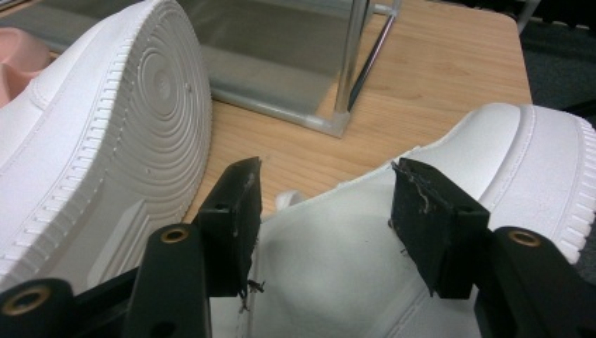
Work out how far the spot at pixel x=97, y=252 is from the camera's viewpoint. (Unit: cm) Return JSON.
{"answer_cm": 13.8}
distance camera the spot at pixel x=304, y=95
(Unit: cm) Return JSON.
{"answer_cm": 29.5}
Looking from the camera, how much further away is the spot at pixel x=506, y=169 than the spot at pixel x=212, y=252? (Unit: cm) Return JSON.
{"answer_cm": 4.3}
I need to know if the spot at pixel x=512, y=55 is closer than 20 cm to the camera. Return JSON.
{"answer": false}
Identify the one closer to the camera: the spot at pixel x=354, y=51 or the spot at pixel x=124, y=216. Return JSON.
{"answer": "spot at pixel x=124, y=216"}
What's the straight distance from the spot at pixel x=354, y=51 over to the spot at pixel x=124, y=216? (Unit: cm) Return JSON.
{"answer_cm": 17.1}
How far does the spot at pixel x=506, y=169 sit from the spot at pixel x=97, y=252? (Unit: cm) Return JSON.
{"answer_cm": 17.7}
